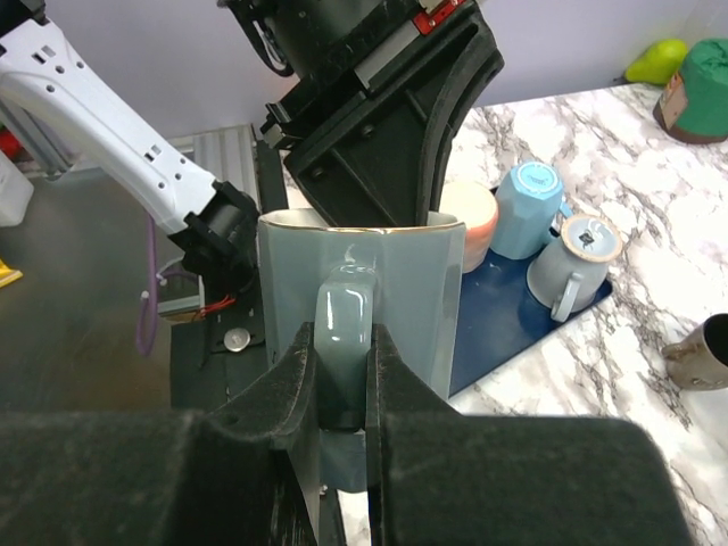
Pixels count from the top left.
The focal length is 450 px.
Operator: If this photo were flipped left to right, which half would the light blue mug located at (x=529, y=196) appear in, left or right?
a) left
b) right
Robot: a
Operator: If this photo were rotated 360 degrees, which side would the light blue mug be on, right or left?
a) left
b) right
Robot: b
